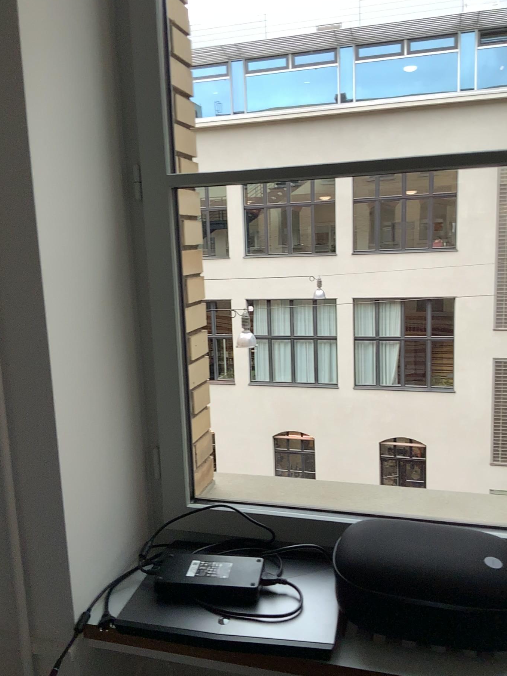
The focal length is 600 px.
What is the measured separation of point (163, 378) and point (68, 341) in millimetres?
269

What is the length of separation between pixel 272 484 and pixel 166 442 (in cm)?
36

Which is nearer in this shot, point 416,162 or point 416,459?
point 416,162

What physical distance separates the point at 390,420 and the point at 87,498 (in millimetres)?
1756

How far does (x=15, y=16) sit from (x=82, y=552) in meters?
0.91

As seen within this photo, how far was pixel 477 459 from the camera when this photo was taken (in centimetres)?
250

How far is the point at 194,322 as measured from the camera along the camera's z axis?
1549 millimetres

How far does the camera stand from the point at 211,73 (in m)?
3.73

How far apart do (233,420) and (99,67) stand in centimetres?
182

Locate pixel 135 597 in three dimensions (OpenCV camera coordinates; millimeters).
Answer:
(-221, 486, 1126)

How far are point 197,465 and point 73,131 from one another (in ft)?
2.89

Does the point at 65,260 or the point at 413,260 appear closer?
the point at 65,260

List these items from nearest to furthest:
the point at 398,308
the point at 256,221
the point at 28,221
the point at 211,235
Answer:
the point at 28,221 < the point at 398,308 < the point at 211,235 < the point at 256,221

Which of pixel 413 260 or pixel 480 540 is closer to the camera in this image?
pixel 480 540

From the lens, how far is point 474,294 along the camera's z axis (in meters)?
2.39

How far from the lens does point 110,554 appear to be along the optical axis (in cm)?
120

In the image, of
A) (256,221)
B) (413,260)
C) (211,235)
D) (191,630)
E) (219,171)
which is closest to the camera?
(191,630)

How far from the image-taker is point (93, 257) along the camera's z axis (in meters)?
1.13

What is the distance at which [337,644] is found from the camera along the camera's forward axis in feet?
3.51

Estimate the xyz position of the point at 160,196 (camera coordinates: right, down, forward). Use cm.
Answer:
(-19, -29, 120)

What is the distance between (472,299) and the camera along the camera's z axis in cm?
240

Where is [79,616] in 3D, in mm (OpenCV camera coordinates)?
(-321, 514, 1108)

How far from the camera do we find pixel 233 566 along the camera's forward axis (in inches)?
45.0
